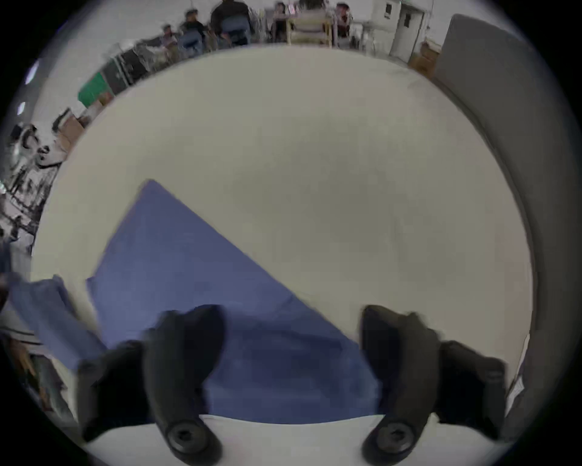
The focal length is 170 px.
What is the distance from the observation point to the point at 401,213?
14.6 cm

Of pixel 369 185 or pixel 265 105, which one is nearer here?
pixel 369 185

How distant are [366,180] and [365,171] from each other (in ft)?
0.039

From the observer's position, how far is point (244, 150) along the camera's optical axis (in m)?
0.182

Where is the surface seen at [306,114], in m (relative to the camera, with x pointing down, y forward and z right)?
(-0.161, 0.199, 0.021)

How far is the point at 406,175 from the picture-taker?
0.162 meters

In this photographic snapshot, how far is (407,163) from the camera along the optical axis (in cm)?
17.0

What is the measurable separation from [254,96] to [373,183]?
230 mm

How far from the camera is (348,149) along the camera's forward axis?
0.566 ft

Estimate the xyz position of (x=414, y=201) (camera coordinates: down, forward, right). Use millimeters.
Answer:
(-34, 152, 132)

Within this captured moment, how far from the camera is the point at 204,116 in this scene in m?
0.202

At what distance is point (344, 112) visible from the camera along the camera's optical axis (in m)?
0.202

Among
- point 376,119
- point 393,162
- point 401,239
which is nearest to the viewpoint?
point 401,239

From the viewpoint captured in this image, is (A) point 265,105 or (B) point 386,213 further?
(A) point 265,105

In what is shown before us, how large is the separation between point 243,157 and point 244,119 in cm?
7.2

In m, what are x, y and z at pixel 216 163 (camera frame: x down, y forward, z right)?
(-0.080, 0.175, -0.085)

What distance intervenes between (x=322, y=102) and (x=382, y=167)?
0.481 ft

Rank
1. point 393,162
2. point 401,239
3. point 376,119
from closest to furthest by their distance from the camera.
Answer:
point 401,239 < point 393,162 < point 376,119

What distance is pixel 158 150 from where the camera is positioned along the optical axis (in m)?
0.181

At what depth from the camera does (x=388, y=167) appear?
0.164 meters

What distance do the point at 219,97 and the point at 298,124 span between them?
16.7 cm

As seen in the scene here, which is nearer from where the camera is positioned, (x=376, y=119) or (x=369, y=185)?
(x=369, y=185)
